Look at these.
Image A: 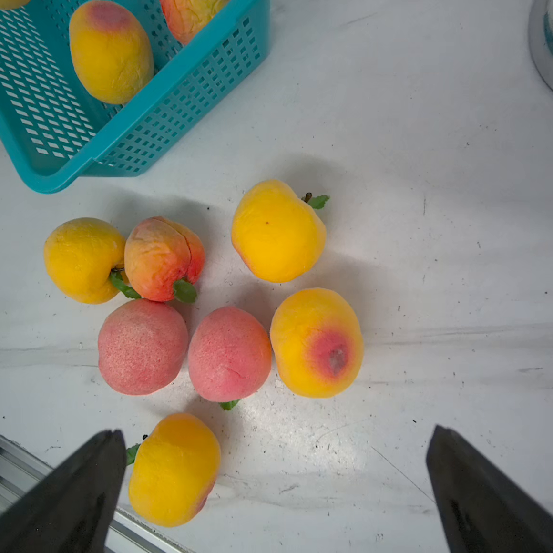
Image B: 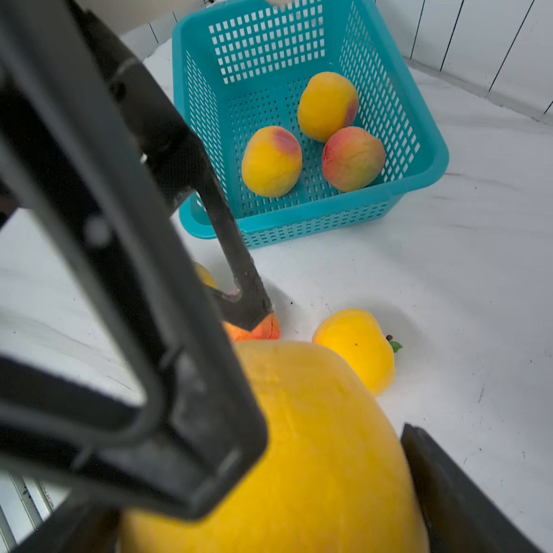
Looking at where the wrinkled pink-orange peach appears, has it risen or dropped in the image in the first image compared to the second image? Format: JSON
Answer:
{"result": "dropped"}
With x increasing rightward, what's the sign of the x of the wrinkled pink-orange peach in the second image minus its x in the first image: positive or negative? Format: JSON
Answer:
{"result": "positive"}
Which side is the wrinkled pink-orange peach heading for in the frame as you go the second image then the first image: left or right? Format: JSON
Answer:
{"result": "left"}
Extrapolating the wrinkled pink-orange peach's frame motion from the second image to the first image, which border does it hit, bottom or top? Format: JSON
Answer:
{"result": "bottom"}
